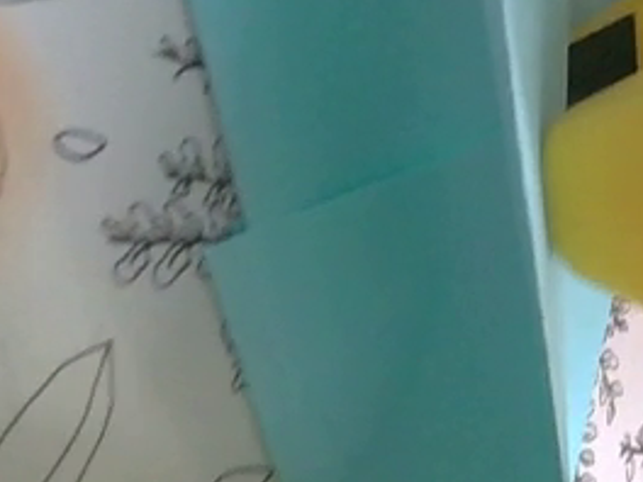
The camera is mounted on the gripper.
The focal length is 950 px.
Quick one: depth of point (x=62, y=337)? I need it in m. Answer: That's 0.090 meters.
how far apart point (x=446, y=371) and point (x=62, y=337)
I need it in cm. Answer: 3.6 centimeters or so.
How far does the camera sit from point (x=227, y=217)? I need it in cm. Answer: Approximately 10.2 centimeters.
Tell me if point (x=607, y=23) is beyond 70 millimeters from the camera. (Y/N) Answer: Y
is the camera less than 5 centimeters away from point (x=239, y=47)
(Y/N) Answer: N
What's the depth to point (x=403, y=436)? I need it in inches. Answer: Point (x=403, y=436) sits about 3.8 inches away.
